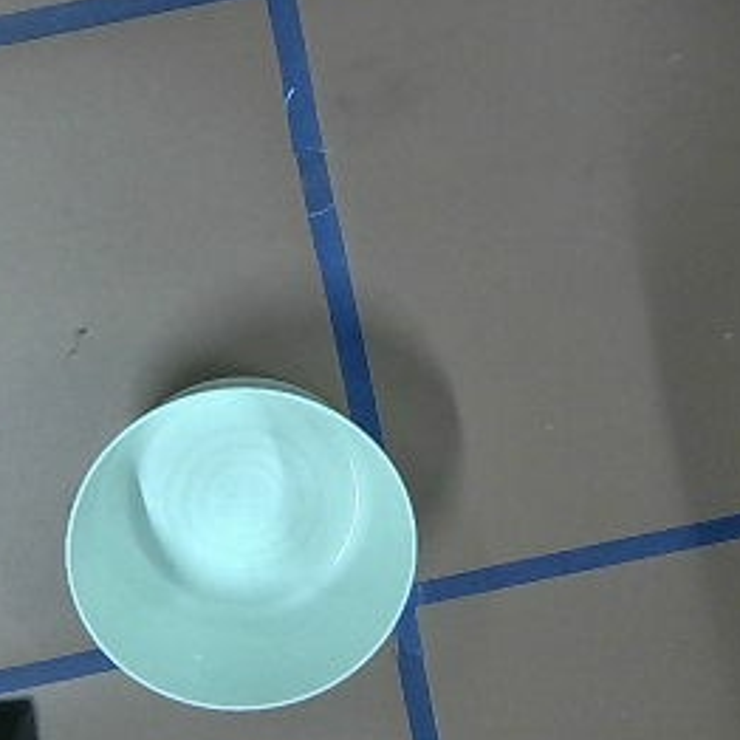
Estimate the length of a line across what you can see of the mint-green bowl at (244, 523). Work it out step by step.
Physical span ~ 11.5 cm
Opposite edges: (123, 432), (357, 666)
Span in pixels = sqrt((357 - 123)**2 + (666 - 432)**2) = 331 px
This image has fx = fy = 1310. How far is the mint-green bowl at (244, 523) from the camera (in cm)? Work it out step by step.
Depth = focal length * physical span / span in pixels = 1310 * 11.5 / 331 = 45.5 cm
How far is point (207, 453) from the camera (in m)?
0.48
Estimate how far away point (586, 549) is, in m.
0.50
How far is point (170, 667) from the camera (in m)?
0.46
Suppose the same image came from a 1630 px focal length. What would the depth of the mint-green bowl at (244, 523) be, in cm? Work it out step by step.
Depth = focal length * physical span / span in pixels = 1630 * 11.5 / 331 = 56.6 cm
